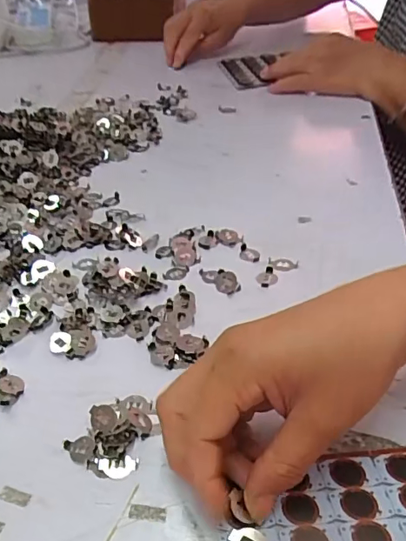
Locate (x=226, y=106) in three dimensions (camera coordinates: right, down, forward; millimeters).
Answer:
(25, -201, 700)

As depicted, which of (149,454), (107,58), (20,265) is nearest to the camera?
(149,454)

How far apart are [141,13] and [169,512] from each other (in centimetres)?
89.4

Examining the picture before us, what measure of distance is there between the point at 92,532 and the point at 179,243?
10.19 inches

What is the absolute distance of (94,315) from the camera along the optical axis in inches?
14.16

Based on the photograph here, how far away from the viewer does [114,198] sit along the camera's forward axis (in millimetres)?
504

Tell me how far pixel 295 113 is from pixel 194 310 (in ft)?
1.321

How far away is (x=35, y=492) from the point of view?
9.62 inches

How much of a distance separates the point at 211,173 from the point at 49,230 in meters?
0.188

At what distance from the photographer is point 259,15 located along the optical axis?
0.959 m

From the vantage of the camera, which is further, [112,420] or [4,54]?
[4,54]

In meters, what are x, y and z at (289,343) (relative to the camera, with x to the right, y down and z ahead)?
(0.038, 0.034, 0.220)

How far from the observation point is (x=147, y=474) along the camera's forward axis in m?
0.253

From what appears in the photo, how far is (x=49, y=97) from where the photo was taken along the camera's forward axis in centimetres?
77.8

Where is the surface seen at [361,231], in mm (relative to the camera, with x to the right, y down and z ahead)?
(135, -28, 459)

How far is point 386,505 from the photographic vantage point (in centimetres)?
24.1

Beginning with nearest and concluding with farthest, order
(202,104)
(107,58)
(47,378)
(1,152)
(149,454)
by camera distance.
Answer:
(149,454)
(47,378)
(1,152)
(202,104)
(107,58)

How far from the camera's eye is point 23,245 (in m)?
0.432

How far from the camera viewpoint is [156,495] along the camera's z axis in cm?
24.4

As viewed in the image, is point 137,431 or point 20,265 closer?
point 137,431

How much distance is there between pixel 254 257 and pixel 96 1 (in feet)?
2.281

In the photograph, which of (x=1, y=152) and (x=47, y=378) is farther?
(x=1, y=152)

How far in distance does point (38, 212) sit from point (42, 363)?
7.84 inches
